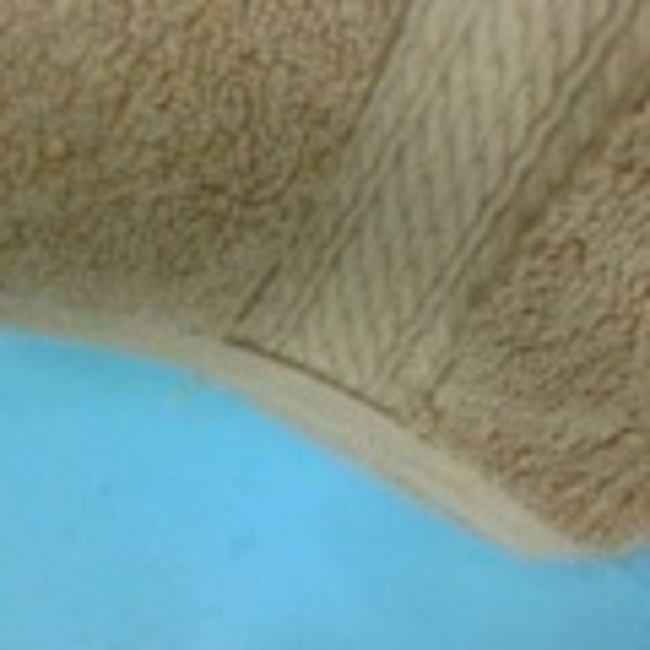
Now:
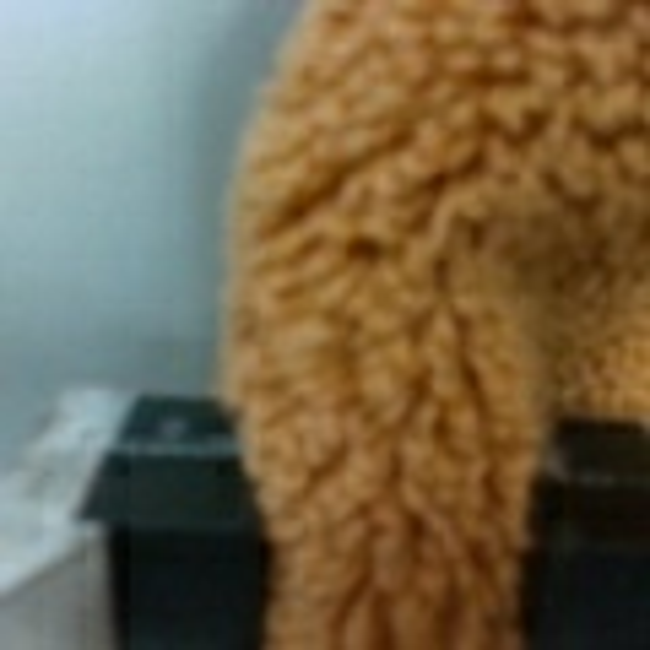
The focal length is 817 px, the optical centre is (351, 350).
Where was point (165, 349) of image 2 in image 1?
out of view
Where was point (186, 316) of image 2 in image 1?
out of view
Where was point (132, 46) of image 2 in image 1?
out of view
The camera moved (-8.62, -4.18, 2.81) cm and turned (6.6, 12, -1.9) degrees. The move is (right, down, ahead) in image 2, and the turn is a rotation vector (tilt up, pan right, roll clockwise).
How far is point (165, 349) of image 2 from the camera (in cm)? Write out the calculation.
Same point in image 1: out of view, so can't triangulate
Depth ≈ 7.0 cm
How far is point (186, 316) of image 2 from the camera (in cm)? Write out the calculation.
Same point in image 1: out of view, so can't triangulate
Depth ≈ 7.0 cm
